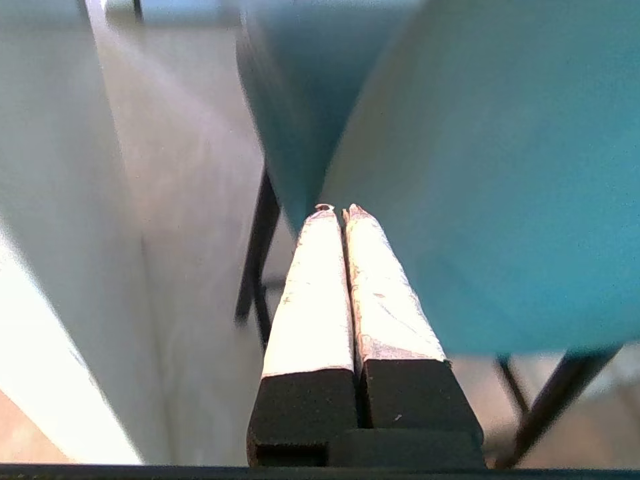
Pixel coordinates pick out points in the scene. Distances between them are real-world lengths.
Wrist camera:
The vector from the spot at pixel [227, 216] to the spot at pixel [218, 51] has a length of 35 in.
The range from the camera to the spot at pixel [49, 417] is 9 in.
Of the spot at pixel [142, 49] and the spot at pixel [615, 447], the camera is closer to the spot at pixel [615, 447].
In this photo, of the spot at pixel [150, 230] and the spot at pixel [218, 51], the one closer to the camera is the spot at pixel [150, 230].
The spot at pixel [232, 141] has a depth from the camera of 50 in.
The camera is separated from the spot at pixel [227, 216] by 42 in.
